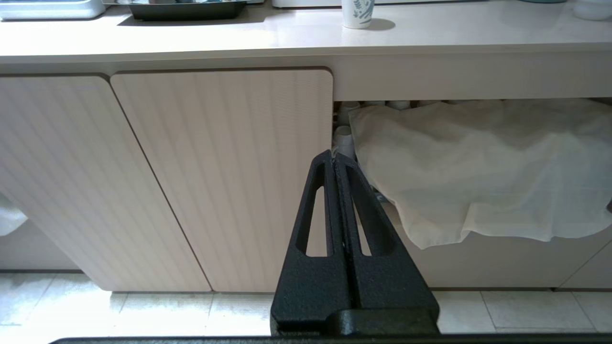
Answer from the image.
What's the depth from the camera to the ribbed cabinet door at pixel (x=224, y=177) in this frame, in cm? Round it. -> 72cm
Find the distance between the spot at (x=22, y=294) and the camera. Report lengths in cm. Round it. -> 116cm
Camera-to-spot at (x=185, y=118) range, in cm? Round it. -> 61cm
